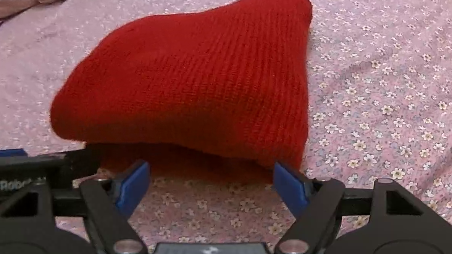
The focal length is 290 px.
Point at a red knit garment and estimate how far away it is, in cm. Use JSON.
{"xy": [204, 95], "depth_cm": 18.8}
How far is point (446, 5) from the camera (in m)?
0.324
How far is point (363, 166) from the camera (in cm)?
21.2
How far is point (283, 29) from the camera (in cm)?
25.0
